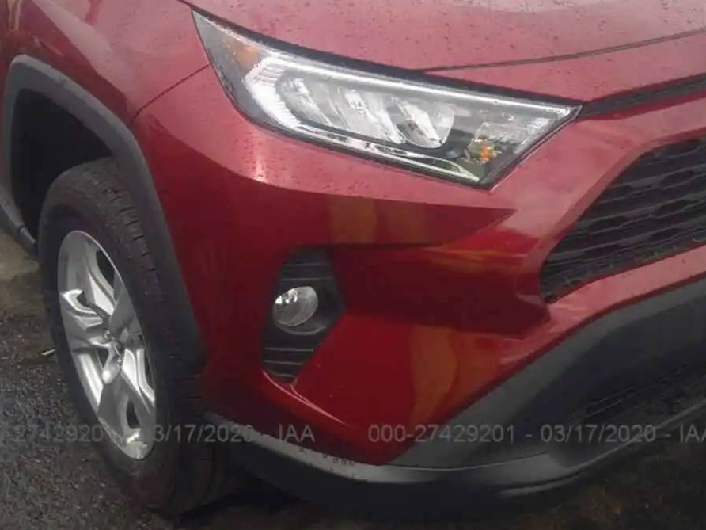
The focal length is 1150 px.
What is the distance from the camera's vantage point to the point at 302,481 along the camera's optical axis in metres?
2.14

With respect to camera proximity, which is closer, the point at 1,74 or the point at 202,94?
the point at 202,94

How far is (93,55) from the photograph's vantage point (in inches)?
88.4

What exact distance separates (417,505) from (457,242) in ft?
1.62

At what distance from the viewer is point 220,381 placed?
7.03 feet

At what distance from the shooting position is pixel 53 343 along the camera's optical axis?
10.1ft

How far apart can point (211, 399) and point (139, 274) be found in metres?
0.27

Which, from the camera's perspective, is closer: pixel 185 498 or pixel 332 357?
pixel 332 357

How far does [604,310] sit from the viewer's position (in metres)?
1.97

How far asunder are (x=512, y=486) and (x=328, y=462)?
1.06 feet

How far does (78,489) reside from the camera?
285 centimetres

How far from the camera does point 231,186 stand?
1.94 meters

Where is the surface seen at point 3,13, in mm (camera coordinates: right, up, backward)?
(-813, 582, -2637)

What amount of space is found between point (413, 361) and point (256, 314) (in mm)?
284

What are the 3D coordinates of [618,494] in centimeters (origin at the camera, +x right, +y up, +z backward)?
(62, -53, -278)

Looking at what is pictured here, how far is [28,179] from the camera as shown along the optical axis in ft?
9.35

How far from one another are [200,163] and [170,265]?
24cm

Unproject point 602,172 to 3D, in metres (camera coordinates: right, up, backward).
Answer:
(0.41, 0.15, -1.91)

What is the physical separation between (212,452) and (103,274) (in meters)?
0.50

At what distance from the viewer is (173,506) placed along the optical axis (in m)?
2.53

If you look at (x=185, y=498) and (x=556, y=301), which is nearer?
(x=556, y=301)
